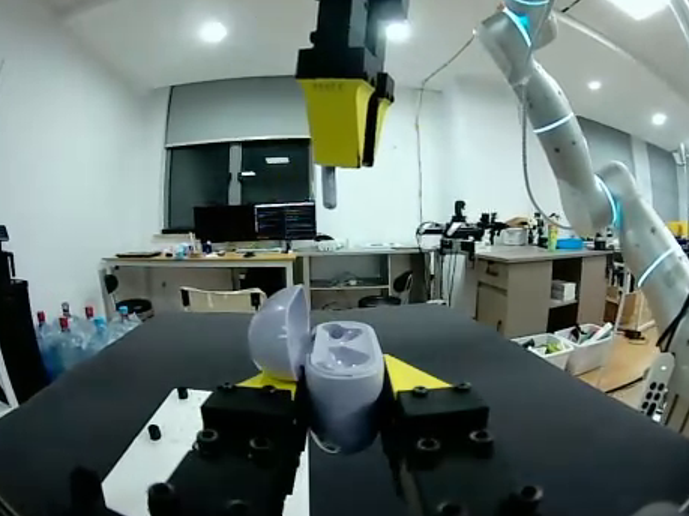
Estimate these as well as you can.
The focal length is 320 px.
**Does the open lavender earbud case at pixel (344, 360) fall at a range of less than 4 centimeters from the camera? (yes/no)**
no

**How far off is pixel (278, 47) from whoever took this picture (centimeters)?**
218.1 centimeters

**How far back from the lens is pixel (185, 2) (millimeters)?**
1345 millimeters

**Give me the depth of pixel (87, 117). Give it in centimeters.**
171.9 centimeters

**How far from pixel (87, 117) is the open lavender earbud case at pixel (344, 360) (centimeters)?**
285.8 centimeters

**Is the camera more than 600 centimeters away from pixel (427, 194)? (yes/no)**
no

